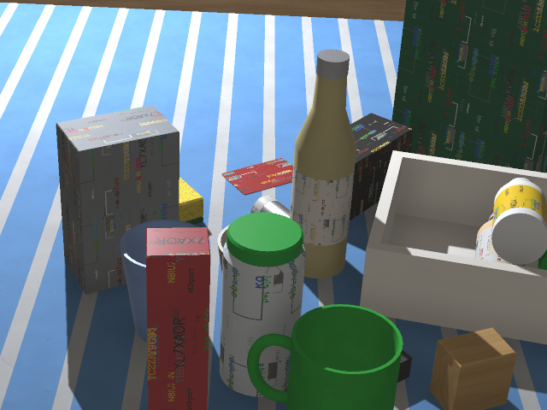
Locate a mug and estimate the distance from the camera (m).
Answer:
(335, 348), 0.896 m

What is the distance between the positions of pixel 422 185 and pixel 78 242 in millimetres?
383

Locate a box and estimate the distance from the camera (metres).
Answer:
(114, 187), 0.988 metres

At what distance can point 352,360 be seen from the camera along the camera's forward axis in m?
0.901

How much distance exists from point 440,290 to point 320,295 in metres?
0.123

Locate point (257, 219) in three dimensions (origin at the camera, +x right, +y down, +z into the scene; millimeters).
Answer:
(-13, 12, 880)

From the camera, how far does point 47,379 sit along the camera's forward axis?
0.926m

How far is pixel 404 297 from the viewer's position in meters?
1.012

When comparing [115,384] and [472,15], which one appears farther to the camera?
[472,15]

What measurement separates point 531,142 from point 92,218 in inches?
18.91

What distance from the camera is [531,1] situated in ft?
3.568

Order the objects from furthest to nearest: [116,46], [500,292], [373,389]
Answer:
[116,46] > [500,292] > [373,389]

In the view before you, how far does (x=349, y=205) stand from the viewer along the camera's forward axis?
1.054 metres

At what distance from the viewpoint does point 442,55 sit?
1190 mm

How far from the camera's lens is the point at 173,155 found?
100.4 cm

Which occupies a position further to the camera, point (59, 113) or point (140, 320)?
point (59, 113)

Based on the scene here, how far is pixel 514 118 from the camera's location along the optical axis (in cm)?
115.3

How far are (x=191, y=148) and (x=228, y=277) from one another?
0.457m

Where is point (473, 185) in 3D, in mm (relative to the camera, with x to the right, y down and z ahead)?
(215, -21, 1148)
